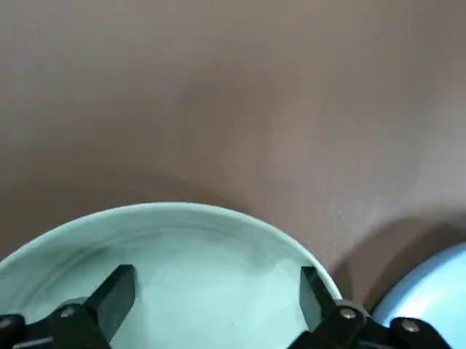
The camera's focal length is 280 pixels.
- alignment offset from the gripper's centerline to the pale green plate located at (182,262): Left: 18 mm, then up: 9 mm.
